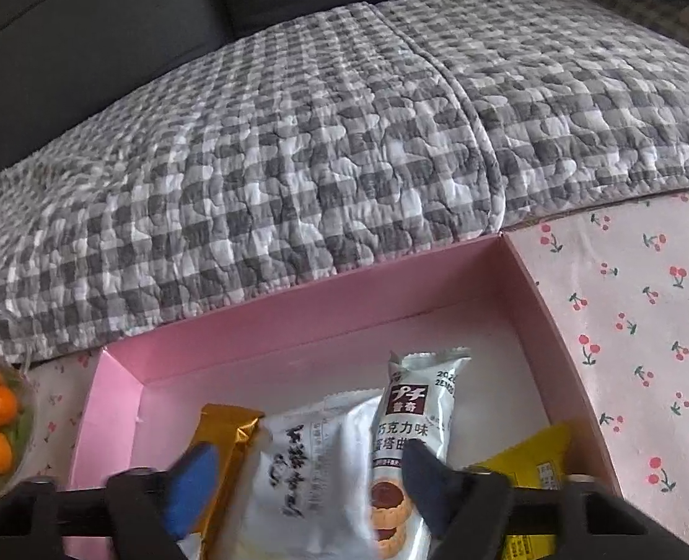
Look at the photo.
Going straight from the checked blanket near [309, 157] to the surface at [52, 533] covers 27 cm.
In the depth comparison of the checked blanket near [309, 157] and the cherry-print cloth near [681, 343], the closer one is the cherry-print cloth.
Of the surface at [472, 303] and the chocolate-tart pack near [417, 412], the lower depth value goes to the chocolate-tart pack near [417, 412].
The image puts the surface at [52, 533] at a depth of 6 cm.
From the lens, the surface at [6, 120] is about 67 cm away.
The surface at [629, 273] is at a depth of 24 cm.
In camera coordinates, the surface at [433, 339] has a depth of 25 cm.
